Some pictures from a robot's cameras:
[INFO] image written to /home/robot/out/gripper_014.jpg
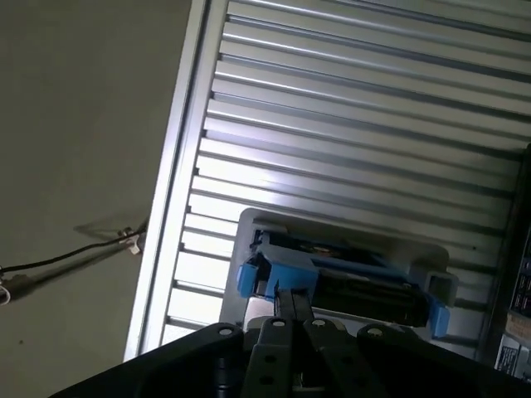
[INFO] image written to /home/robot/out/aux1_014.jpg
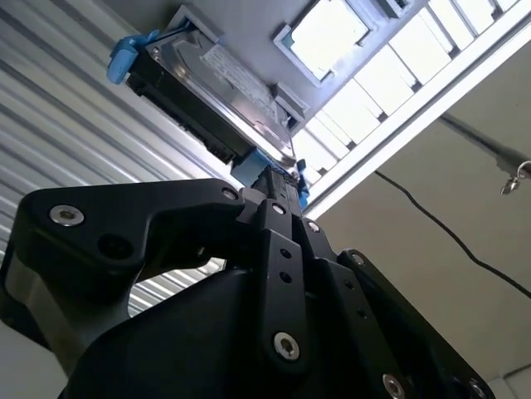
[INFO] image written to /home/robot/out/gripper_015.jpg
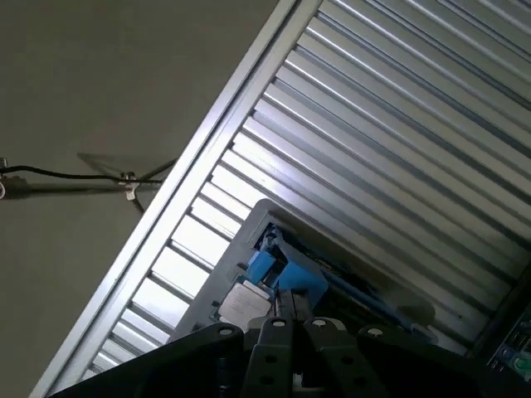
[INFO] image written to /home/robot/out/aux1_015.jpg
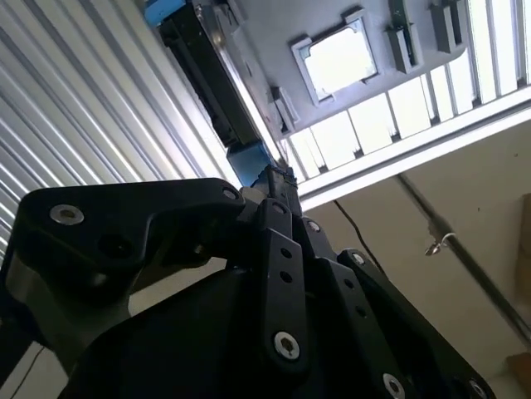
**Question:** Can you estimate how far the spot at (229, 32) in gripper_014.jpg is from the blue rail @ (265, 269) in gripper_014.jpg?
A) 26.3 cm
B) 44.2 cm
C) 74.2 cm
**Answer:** A)

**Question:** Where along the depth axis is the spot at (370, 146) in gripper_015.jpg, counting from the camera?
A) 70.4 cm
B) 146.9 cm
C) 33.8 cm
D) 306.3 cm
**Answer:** C)

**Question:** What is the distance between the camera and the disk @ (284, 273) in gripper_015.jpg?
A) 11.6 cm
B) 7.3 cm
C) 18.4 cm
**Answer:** C)

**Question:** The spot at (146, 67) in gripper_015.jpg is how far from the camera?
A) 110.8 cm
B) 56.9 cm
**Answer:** A)

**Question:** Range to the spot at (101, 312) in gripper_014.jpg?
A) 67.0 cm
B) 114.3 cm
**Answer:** B)

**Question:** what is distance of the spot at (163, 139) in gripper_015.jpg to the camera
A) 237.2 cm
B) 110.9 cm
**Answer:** B)

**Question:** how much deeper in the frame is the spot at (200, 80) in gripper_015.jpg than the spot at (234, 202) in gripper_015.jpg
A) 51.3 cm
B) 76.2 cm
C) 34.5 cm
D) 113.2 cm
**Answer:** B)

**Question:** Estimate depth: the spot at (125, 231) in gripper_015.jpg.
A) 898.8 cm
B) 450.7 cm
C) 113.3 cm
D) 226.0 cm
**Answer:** C)

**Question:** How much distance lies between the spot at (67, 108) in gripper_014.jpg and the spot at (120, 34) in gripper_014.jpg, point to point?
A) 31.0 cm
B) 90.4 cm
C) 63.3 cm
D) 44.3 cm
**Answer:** A)

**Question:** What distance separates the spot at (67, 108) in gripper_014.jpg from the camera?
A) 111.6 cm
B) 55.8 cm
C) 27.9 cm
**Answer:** A)

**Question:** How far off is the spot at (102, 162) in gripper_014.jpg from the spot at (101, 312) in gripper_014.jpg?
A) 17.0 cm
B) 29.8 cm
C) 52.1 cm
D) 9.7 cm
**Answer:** C)

